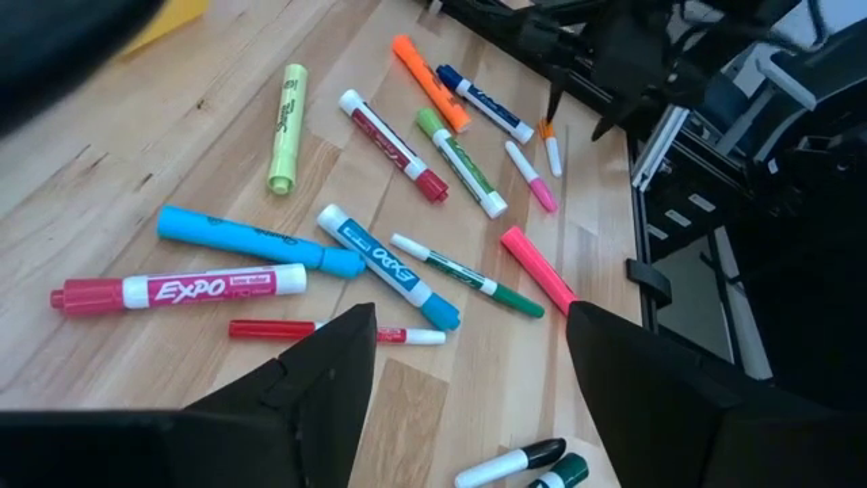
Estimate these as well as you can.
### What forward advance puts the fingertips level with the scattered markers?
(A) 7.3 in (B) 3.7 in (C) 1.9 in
A

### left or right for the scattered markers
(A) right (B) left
B

